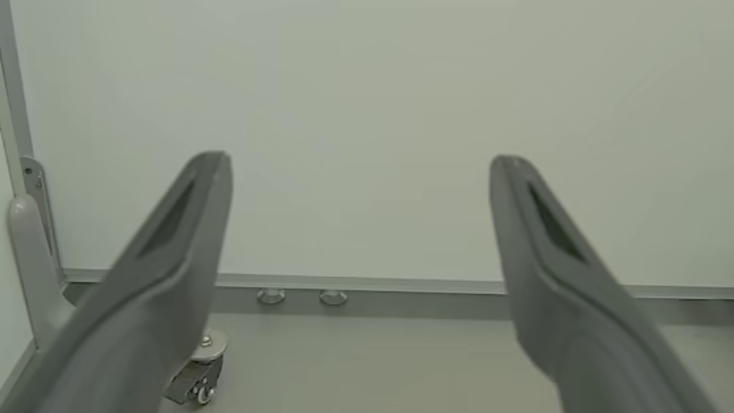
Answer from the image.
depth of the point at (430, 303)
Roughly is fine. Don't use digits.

Nine hundred fourteen millimetres

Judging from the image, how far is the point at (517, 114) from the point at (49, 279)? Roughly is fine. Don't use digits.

Five hundred twenty-eight millimetres

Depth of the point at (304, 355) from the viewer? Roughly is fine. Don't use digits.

Eight hundred thirteen millimetres

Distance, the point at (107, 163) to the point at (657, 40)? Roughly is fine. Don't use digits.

Six hundred sixteen millimetres

